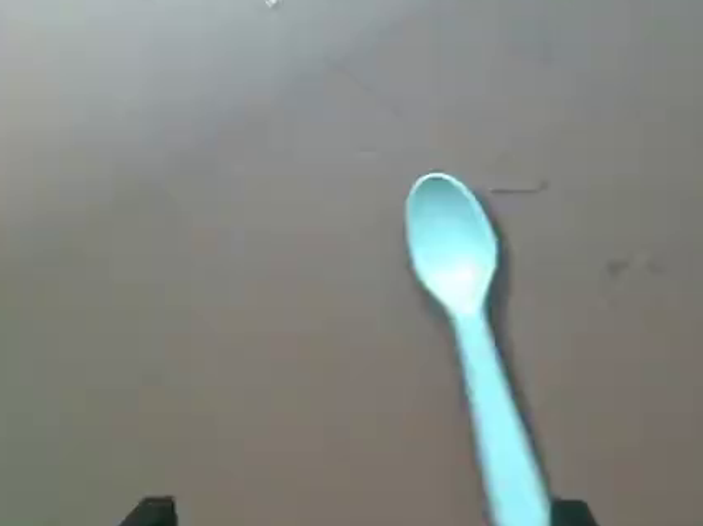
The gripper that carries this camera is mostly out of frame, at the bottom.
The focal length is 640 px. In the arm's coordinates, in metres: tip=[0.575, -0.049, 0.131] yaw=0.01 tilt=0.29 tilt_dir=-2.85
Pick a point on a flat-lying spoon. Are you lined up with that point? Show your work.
Flat-lying spoon: pixel (472, 348)
Going straight down, the gripper lands at: (467, 355)
Error right in the picture ≈ 0.002 m
Error up in the picture ≈ 0.003 m
Picture right, in the arm's axes = (cos(yaw), sin(yaw)) = (cos(0.01), sin(0.01)) = (1.000, 0.010)
Picture up, in the arm's axes = (-sin(yaw), cos(yaw)) = (-0.010, 1.000)
Move = error right × picture right + error up × picture up = 0.002 × (1.000, 0.010) + 0.003 × (-0.010, 1.000) = (0.002, 0.003) m
New position = tip + move = (0.575, -0.049) + (0.002, 0.003) = (0.577, -0.046) m
Distance to move = √(0.002² + 0.003²) = 0.004 m
Lined up (within 0.02 m)? 0.004 < 0.02, so yes
